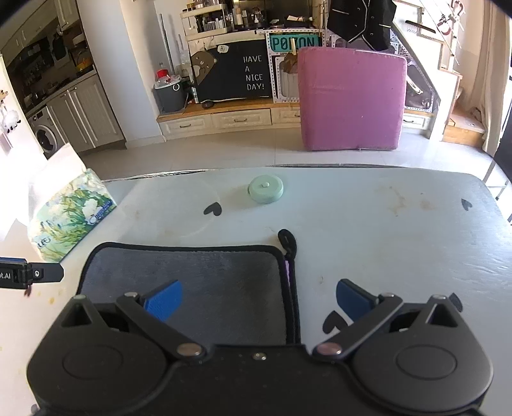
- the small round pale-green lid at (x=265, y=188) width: 0.050 meters.
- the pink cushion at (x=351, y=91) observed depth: 1.268 meters.
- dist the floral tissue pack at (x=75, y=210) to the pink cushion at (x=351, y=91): 1.532 meters.
